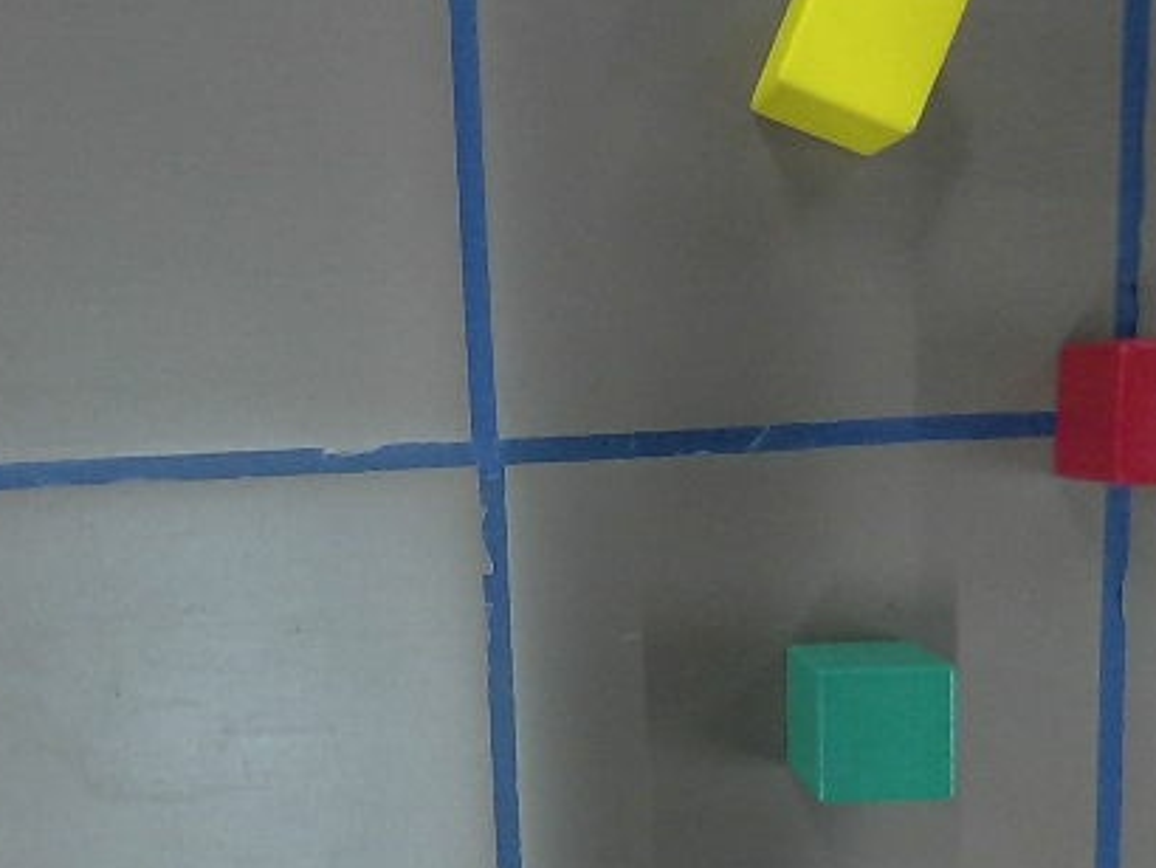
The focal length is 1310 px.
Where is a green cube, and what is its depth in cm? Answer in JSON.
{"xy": [869, 703], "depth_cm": 46.4}
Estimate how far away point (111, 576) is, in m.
0.509
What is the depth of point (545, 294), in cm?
49.0
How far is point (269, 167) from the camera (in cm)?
48.3
